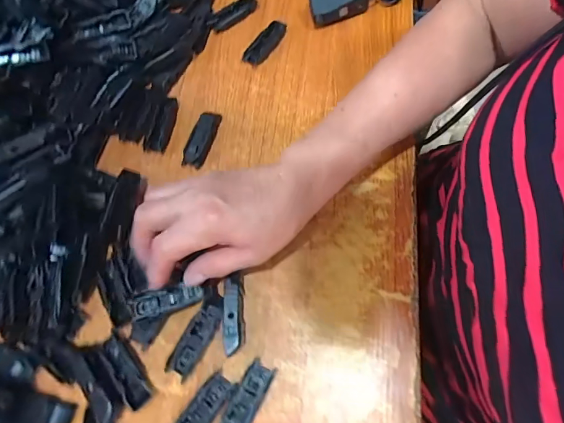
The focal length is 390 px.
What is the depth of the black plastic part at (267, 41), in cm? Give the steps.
Edges: (283, 23), (247, 64)
True size ≈ 6.5 cm
Size in pixels = √((283 − 247)² + (64 − 23)²) = 55 px
Distance from the camera = focal length × true size ÷ size in pixels = 390 × 6.5 ÷ 55 = 46.1 cm
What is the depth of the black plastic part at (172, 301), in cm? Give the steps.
Edges: (131, 309), (203, 292)
True size ≈ 6.3 cm
Size in pixels = √((203 − 131)² + (309 − 292)²) = 74 px
Distance from the camera = focal length × true size ÷ size in pixels = 390 × 6.3 ÷ 74 = 33.2 cm
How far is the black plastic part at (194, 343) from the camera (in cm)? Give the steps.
Edges: (219, 299), (176, 373)
True size ≈ 7.2 cm
Size in pixels = √((219 − 176)² + (373 − 299)²) = 86 px
Distance from the camera = focal length × true size ÷ size in pixels = 390 × 7.2 ÷ 86 = 32.7 cm
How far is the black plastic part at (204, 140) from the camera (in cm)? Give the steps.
Edges: (212, 112), (190, 166)
True size ≈ 6.2 cm
Size in pixels = √((212 − 190)² + (166 − 112)²) = 58 px
Distance from the camera = focal length × true size ÷ size in pixels = 390 × 6.2 ÷ 58 = 41.7 cm
